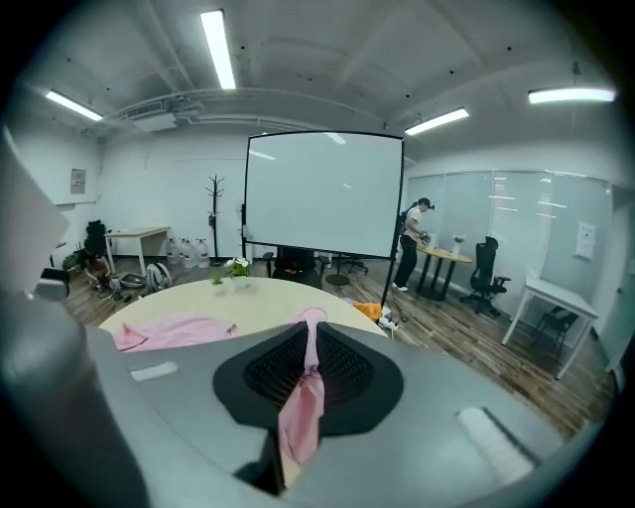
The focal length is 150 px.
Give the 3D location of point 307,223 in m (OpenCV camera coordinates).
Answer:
(-0.059, -0.194, 1.097)

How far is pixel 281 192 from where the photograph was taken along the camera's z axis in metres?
1.072

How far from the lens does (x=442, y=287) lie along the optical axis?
7.900 ft

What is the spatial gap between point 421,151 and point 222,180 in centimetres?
469.1

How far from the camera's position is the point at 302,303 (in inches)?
23.39

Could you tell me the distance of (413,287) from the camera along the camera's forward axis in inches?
95.07

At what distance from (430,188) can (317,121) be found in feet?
9.797

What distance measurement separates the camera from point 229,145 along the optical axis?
2418mm

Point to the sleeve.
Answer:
[304, 397]

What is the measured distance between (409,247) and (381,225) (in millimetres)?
1552

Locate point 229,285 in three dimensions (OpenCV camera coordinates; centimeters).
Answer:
(-41.2, 17.1, 66.0)

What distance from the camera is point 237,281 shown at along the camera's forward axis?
624mm

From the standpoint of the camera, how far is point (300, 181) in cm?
102.7

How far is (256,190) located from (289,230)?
41.5 centimetres

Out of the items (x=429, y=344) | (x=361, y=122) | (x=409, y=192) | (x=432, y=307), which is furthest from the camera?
(x=409, y=192)

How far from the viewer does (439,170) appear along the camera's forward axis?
8.560ft

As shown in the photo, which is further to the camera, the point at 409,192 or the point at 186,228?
the point at 409,192

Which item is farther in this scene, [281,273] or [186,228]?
[186,228]
